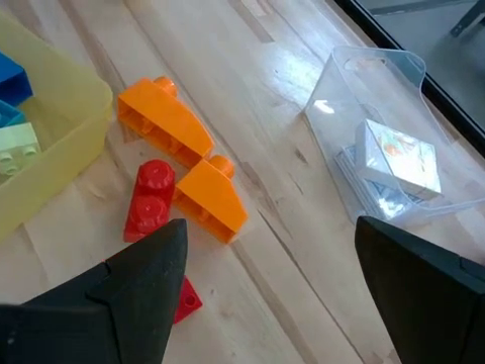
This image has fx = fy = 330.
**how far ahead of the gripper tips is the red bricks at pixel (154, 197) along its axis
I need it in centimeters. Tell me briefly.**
The red bricks at pixel (154, 197) is 13.5cm ahead.

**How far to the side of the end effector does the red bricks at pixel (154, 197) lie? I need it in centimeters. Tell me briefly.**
Approximately 8.2cm left.

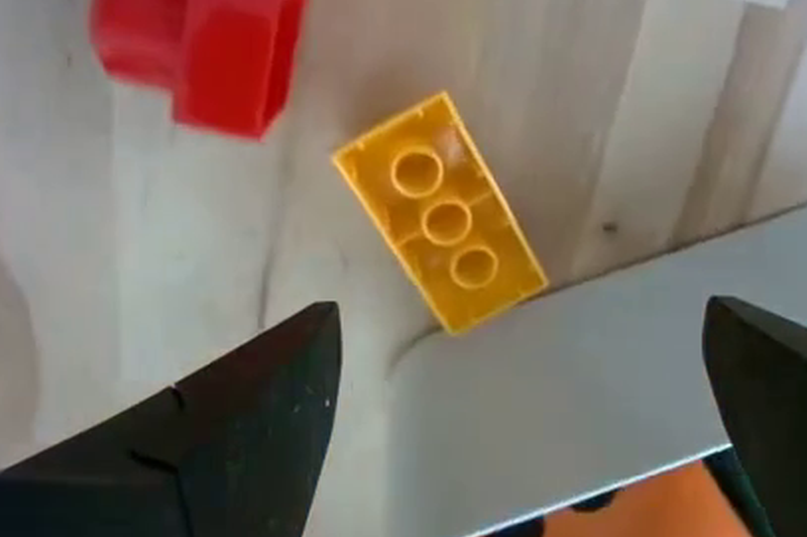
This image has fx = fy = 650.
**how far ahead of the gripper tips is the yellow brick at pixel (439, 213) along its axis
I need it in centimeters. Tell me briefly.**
The yellow brick at pixel (439, 213) is 6.4cm ahead.

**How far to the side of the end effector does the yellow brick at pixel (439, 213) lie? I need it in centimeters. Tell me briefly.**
Approximately 2.1cm left.

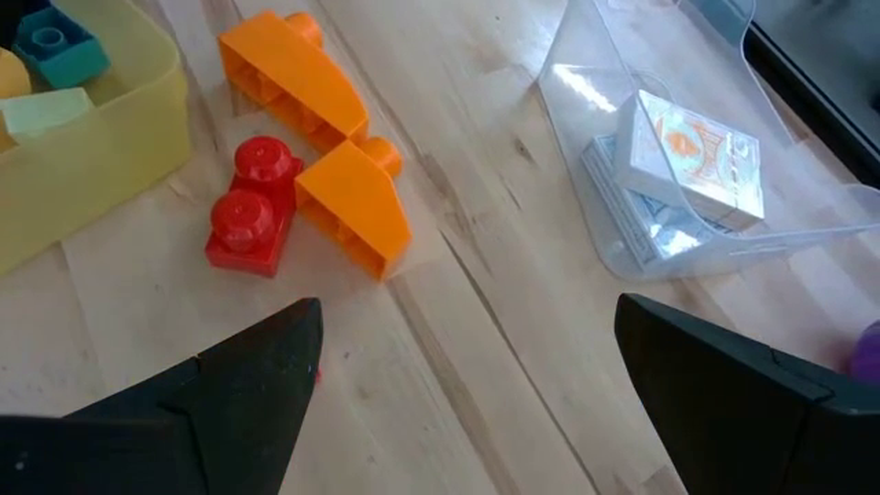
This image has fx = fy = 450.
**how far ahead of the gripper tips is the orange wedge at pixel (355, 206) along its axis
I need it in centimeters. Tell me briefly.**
The orange wedge at pixel (355, 206) is 11.9cm ahead.

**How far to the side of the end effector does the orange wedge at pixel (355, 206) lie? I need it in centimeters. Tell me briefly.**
Approximately 5.2cm left.

